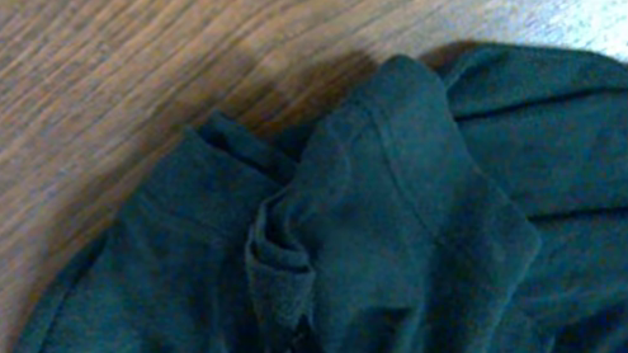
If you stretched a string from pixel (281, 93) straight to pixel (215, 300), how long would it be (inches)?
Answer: approx. 2.6 in
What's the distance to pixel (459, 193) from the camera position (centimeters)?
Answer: approx. 12.7 cm
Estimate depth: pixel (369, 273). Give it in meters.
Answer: approx. 0.115 m
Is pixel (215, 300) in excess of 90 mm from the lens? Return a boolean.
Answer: true
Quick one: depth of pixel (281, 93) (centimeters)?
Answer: approx. 12.8 cm
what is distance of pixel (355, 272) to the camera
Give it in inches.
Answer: approx. 4.4 in
